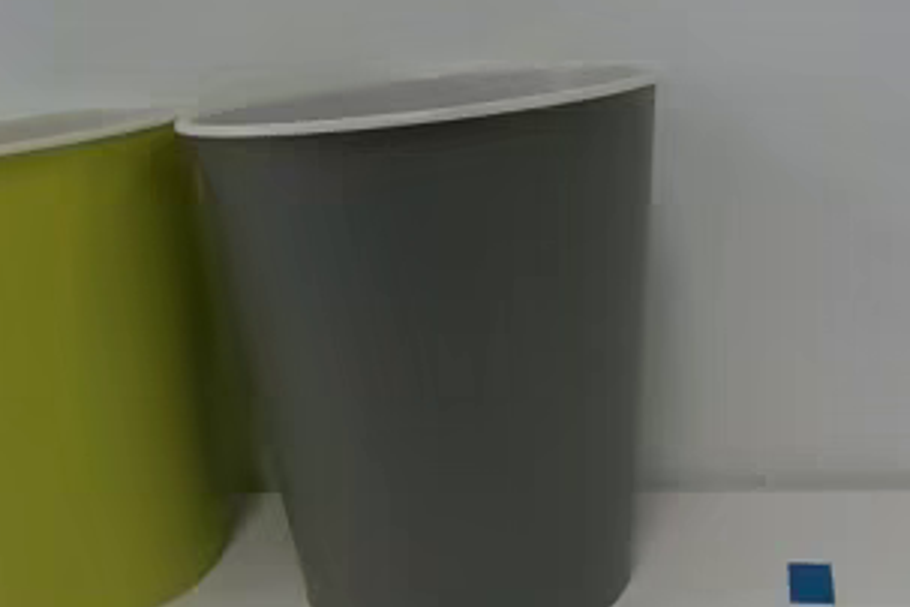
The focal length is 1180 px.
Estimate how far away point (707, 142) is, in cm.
57.4
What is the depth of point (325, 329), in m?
0.454
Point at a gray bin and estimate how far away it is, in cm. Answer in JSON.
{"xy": [442, 341], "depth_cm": 44.6}
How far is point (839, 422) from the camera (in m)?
0.612
